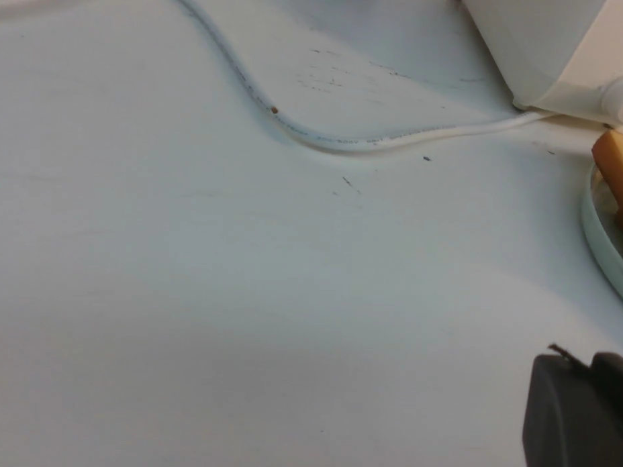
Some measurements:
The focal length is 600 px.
By my estimate, the point at (10, 447) is 17.0 centimetres from the camera.
When the point at (86, 58) and the point at (61, 186) are compared by distance to the camera, the closer is the point at (61, 186).
The image puts the point at (530, 86) at a depth of 38.2 centimetres.
The distance between the lens and the point at (497, 276) is 29.2 centimetres.
The camera depth at the point at (34, 234) is 21.9 centimetres.
The camera is separated from the point at (479, 112) by 39.4 centimetres.
The direct distance between the point at (86, 58) and the point at (530, 86) works out to 26.1 centimetres.
